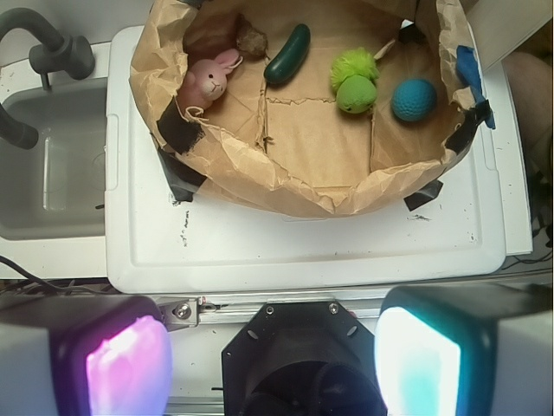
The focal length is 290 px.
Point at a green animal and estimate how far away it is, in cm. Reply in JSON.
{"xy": [354, 80], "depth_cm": 26.0}
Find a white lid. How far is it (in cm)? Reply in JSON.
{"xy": [303, 251], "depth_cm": 29.5}
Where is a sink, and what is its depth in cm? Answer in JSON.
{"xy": [48, 165], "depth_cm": 36.9}
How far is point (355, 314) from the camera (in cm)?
28.1
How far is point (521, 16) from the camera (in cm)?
22.4
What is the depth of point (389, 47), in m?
0.281
